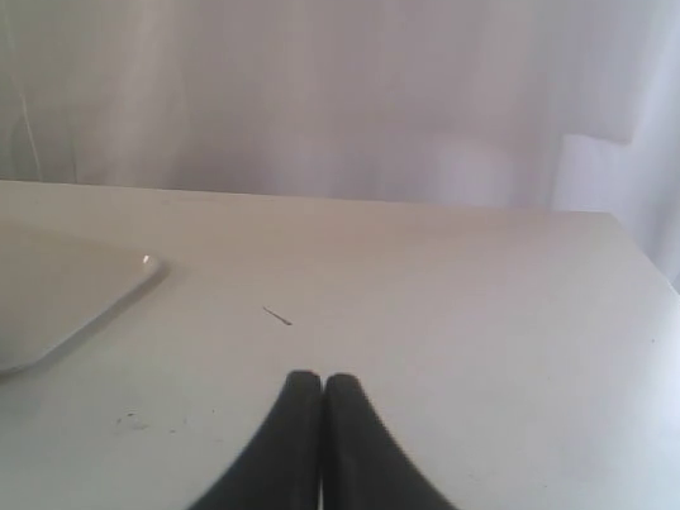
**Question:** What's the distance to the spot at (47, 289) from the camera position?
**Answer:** roughly 0.549 meters

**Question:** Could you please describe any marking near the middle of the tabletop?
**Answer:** There is a short, dark, slanted mark on the pale surface.

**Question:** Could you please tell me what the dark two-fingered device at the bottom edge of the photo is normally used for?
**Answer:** Gripping and picking up objects

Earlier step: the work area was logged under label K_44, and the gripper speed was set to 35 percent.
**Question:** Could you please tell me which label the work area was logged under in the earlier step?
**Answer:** K_44

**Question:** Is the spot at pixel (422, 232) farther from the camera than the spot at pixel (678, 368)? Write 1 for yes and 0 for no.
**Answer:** 1

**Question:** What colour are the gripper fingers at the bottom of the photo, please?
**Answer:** Black or dark grey

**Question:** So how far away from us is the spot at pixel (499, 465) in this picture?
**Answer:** roughly 0.378 meters

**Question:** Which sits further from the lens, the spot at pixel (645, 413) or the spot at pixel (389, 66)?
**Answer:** the spot at pixel (389, 66)

